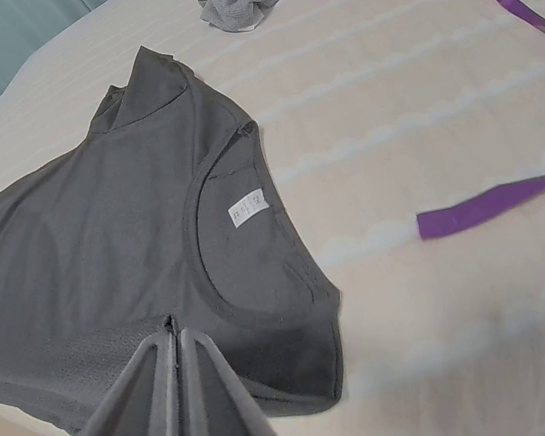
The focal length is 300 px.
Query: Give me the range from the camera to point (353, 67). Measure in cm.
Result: About 28.3 cm.
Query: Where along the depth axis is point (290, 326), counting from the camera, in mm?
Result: About 178 mm.
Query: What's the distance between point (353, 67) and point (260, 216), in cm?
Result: About 17.7 cm.
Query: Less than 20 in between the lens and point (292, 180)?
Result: Yep.
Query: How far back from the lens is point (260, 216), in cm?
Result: About 23.1 cm.
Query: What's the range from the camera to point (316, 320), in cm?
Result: About 17.6 cm.
